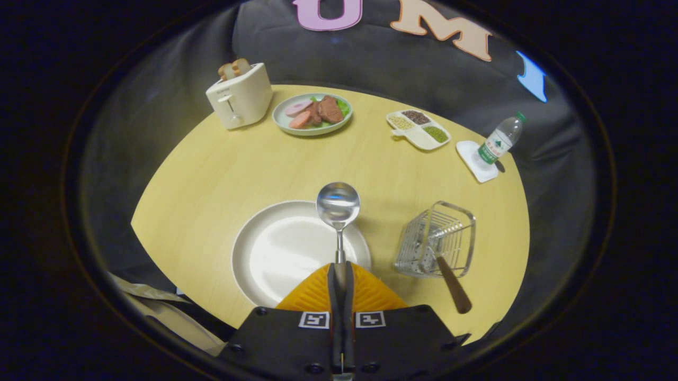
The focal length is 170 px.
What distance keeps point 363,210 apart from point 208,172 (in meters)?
0.38

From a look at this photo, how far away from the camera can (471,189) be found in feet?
1.07

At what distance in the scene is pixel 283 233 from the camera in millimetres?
262

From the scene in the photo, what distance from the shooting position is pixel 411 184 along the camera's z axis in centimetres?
32.6

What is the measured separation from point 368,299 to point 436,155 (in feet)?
1.29

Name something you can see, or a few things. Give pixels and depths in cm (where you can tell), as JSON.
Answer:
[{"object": "divided snack tray", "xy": [419, 128], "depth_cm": 38.8}, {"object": "water bottle", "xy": [498, 140]}, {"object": "round yellow table", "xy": [212, 174], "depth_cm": 32.3}, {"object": "wire cutlery holder", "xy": [439, 241]}, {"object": "brown wooden handle", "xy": [453, 286]}, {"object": "cream toaster", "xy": [239, 95], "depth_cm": 28.4}]

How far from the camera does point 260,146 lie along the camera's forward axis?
0.36 meters

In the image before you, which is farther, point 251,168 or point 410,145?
point 410,145

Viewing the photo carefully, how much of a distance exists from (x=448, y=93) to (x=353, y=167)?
1.546 feet

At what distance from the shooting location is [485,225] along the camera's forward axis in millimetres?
289

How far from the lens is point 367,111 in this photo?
0.43 meters

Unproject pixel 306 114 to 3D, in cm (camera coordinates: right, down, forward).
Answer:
(-8.5, -23.0, 36.7)

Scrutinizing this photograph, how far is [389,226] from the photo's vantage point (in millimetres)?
287

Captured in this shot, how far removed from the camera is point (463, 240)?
27.6cm

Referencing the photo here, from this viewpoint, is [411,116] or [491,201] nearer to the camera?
[491,201]

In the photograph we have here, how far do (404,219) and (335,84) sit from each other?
61.2 centimetres

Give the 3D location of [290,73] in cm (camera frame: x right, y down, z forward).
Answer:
(-21.8, -59.3, 51.6)

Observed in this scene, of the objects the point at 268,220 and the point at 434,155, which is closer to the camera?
the point at 268,220
